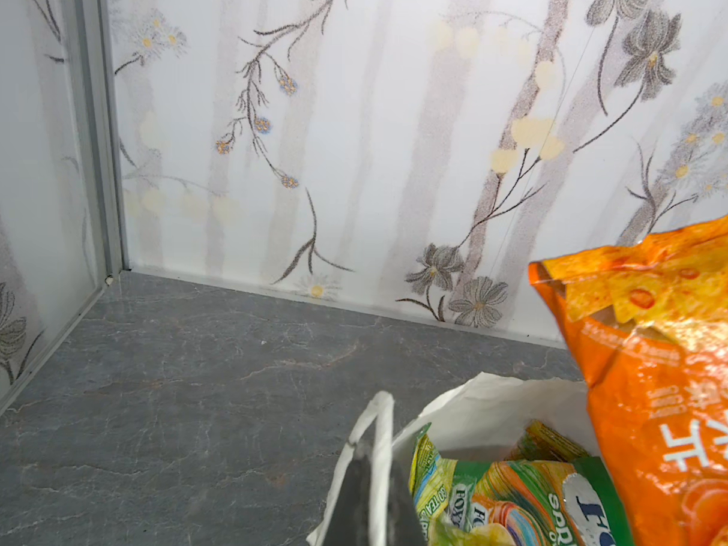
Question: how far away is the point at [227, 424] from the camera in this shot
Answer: 466 mm

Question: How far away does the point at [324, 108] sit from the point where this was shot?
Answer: 537 mm

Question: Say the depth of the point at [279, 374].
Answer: 534 mm

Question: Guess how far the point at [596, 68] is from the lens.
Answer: 517 mm

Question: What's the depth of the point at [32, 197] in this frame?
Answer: 458 mm

